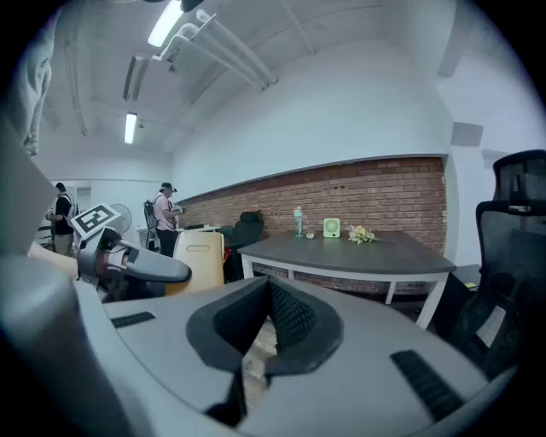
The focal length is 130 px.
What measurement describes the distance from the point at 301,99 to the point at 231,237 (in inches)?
76.69

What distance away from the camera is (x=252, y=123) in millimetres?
1575

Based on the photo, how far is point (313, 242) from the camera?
0.924m

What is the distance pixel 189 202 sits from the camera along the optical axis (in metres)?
3.063

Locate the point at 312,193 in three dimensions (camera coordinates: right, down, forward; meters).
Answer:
(0.445, -0.247, 1.362)

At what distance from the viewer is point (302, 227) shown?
46.43 inches

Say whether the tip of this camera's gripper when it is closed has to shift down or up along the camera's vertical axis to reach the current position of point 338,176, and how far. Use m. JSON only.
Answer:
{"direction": "up", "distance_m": 0.456}

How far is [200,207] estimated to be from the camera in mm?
2738

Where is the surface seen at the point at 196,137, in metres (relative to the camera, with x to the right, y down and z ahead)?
(-1.769, -1.835, 2.507)

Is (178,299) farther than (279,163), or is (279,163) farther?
(279,163)

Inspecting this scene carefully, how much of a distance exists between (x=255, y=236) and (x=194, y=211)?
2.309 m

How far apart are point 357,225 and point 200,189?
270.9 centimetres

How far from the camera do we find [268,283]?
3.97 inches

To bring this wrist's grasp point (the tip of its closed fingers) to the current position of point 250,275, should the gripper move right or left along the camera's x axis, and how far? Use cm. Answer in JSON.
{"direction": "left", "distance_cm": 15.0}

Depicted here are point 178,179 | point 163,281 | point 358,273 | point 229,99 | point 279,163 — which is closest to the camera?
point 163,281

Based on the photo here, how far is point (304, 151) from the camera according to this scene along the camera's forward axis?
123.3 centimetres

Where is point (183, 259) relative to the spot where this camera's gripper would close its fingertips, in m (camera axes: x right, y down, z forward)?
(-0.126, 0.014, 0.061)

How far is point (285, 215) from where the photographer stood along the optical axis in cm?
156.5

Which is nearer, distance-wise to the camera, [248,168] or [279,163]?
[279,163]

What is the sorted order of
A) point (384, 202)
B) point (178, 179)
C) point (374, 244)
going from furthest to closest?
point (178, 179), point (384, 202), point (374, 244)

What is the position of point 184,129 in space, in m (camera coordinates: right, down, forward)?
(-2.196, -2.181, 2.515)

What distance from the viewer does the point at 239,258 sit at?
119.3 cm

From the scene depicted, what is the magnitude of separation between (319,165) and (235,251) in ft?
3.841

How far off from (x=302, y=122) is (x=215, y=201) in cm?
197.3

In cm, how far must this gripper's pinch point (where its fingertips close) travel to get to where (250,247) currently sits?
83.8

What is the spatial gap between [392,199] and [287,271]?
1.426 metres

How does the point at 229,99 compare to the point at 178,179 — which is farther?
the point at 178,179
